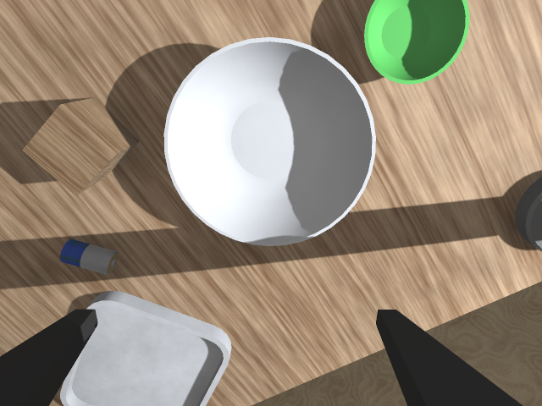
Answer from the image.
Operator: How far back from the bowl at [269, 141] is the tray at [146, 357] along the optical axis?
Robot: 11.1 cm
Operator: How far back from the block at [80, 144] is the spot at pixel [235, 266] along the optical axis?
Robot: 10.5 cm
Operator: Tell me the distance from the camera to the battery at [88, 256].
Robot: 37.0 cm
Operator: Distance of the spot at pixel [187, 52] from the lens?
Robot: 31.3 cm
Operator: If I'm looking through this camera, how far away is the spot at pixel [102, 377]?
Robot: 46.4 cm
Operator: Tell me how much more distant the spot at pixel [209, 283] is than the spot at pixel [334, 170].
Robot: 7.5 cm
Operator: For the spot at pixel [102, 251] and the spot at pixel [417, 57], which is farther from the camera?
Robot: the spot at pixel [102, 251]
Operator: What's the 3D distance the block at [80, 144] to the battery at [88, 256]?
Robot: 13.6 cm
